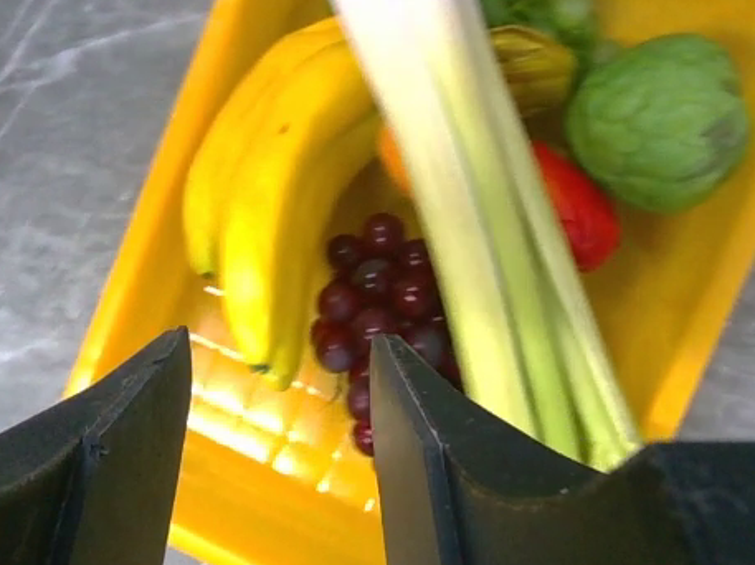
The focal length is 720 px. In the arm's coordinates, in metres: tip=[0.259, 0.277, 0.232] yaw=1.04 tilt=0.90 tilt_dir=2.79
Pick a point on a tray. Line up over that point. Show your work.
Tray: at (278, 494)
Where the gripper would land: (384, 302)
Error right in the picture ≈ -0.061 m
Error up in the picture ≈ -0.103 m
Picture right, in the arm's axes = (cos(yaw), sin(yaw)) = (cos(1.04), sin(1.04)) = (0.506, 0.862)
Picture up, in the arm's axes = (-sin(yaw), cos(yaw)) = (-0.862, 0.506)
Move = error right × picture right + error up × picture up = -0.061 × (0.506, 0.862) + (-0.103) × (-0.862, 0.506) = (0.058, -0.105) m
Goal = tip + move = (0.259, 0.277) + (0.058, -0.105) = (0.317, 0.172) m
Length of the move = √(0.058² + (-0.105)²) = 0.120 m
Lined up to begin with (within 0.02 m)? 0.120 ≥ 0.02, so no
